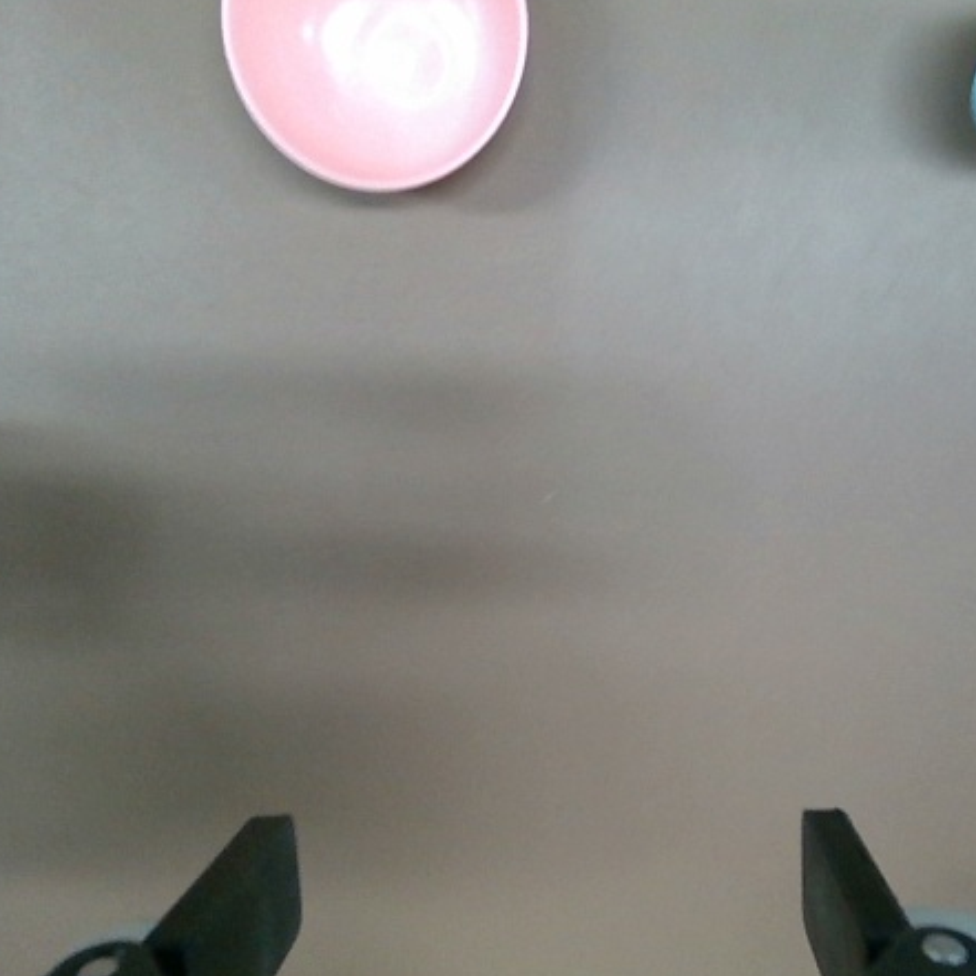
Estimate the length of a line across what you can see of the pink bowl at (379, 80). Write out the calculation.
True size ≈ 12.6 cm
Edge pixels: (235, 84), (518, 84)
Size in pixels = 518 − 235 = 283 px
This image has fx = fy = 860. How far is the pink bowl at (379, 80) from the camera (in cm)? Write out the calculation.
Distance from the camera = focal length × true size / size in pixels = 860 × 12.6 / 283 = 38.3 cm
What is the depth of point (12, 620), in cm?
49.9
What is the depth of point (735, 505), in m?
0.474
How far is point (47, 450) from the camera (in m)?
0.474
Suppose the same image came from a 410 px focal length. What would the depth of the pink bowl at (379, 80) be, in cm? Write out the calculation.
Distance from the camera = focal length × true size / size in pixels = 410 × 12.6 / 283 = 18.3 cm
